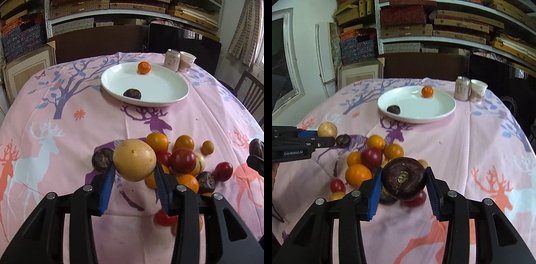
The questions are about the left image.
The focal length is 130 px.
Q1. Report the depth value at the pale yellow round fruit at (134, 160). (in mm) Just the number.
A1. 97

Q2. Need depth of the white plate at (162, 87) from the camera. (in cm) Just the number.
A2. 36.1

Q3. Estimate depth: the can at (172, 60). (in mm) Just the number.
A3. 418

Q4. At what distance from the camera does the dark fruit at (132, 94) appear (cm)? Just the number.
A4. 28.2

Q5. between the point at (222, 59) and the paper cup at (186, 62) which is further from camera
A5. point at (222, 59)

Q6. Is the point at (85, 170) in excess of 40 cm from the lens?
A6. no

